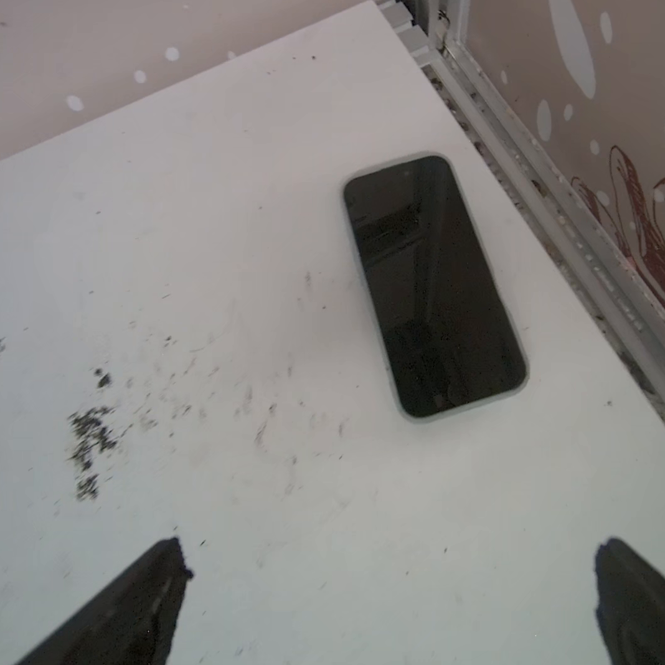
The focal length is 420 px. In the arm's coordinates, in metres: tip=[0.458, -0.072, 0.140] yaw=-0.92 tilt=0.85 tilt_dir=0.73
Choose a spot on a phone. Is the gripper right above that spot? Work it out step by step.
Phone: pixel (456, 356)
Spot straight below the gripper: (408, 525)
Gap right in the image ≈ 0.028 m
Gap up in the image ≈ 0.079 m
Image right, in the arm's axes = (cos(yaw), sin(yaw)) = (cos(-0.92), sin(-0.92)) = (0.606, -0.796)
Image up, in the arm's axes = (-sin(yaw), cos(yaw)) = (0.796, 0.606)
Move = gap right × image right + gap up × image up = 0.028 × (0.606, -0.796) + 0.079 × (0.796, 0.606) = (0.080, 0.026) m
Goal = tip + move = (0.458, -0.072) + (0.080, 0.026) = (0.538, -0.046) m
Distance to move = √(0.080² + 0.026²) = 0.084 m
Lined up (within 0.02 m)? 0.084 ≥ 0.02, so no
